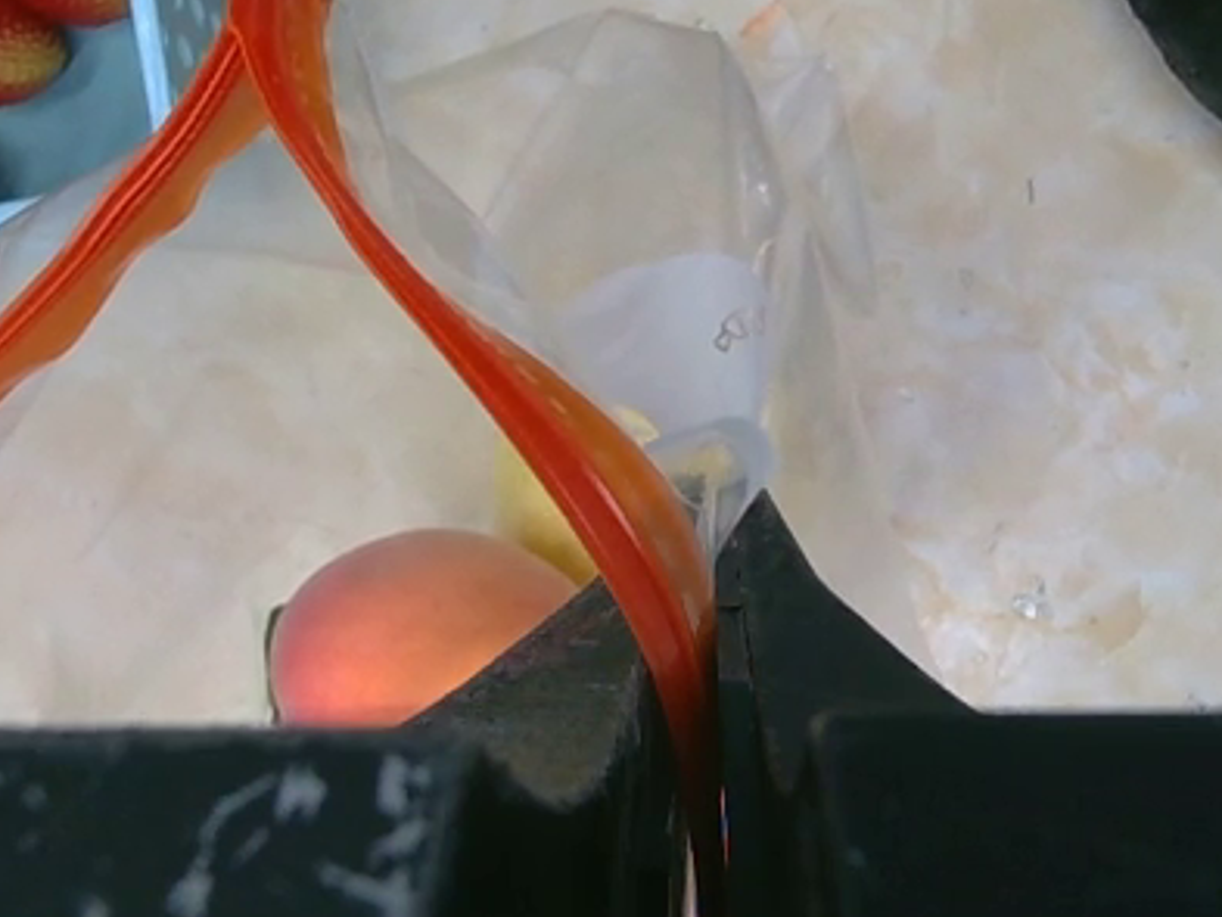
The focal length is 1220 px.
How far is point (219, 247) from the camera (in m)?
0.343
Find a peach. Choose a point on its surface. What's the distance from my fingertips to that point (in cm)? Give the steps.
Where the fingertips would meet: pixel (711, 493), depth ≈ 14.9 cm
Peach: pixel (408, 613), depth ≈ 22.6 cm
Forward = object depth − fingertip depth = 22.6 − 14.9 = 7.7 cm
Right of the fingertips ≈ -5.8 cm
Down from the fingertips ≈ 3.3 cm
Straight-line distance = √(forward² + right² + down²) = √(7.7² + (-5.8)² + 3.3²) = 10.2 cm
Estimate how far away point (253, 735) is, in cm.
3.4
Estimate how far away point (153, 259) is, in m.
0.342
